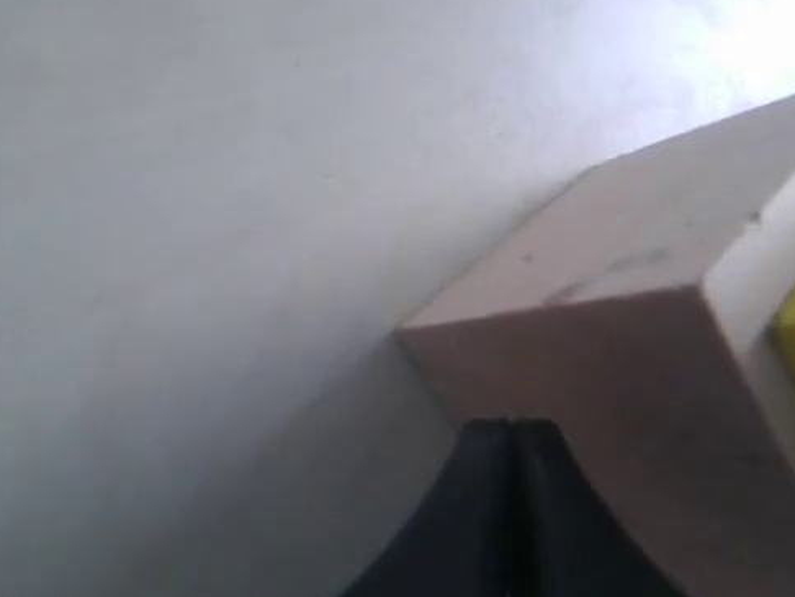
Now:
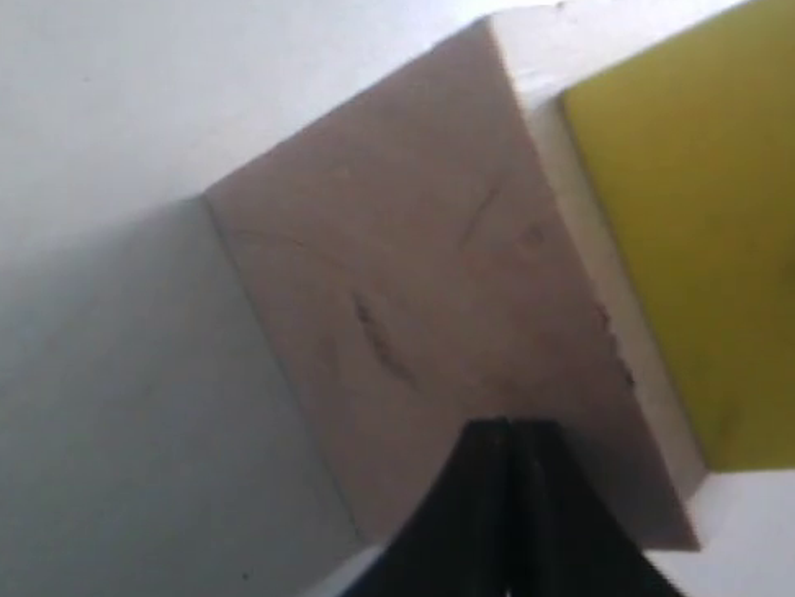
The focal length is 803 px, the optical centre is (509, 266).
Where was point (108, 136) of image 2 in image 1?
[340, 230]
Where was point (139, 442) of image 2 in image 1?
[365, 505]
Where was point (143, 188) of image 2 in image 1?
[367, 275]
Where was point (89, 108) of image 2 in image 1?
[325, 206]
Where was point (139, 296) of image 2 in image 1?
[365, 374]
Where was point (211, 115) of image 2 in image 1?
[421, 200]
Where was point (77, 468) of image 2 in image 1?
[319, 529]
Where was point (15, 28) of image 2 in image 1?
[268, 140]
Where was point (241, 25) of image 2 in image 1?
[446, 109]
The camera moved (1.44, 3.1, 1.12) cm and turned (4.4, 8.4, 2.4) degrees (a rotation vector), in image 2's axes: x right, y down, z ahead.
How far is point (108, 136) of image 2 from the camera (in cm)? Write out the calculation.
Match in image 1: (340, 230)
Lens distortion: small
Without the rotation = (340, 230) rotated by (-4.4, -8.4, -2.4) degrees = (212, 302)
Parallax in y = 302 − 136 = 166 px
Pixels from centre = 302 − 266 = 36 px
Depth = (focal length × move down − pixels from centre × move ahead) / parallax = (803 × 3.1 − 36 × 1.12) / 166 = (2489.3 − 40.32) / 166 = 2448.98 / 166 = 14.8 cm
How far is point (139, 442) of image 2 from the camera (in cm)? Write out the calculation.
Match in image 1: (365, 505)
Lens distortion: small
Without the rotation = (365, 505) rotated by (-4.4, -8.4, -2.4) degrees = (246, 593)
Parallax in y = 593 − 442 = 151 px
Pixels from centre = 593 − 266 = 327 px
Depth = (focal length × move down − pixels from centre × move ahead) / parallax = (803 × 3.1 − 327 × 1.12) / 151 = (2489.3 − 366.24) / 151 = 2123.06 / 151 = 14.1 cm
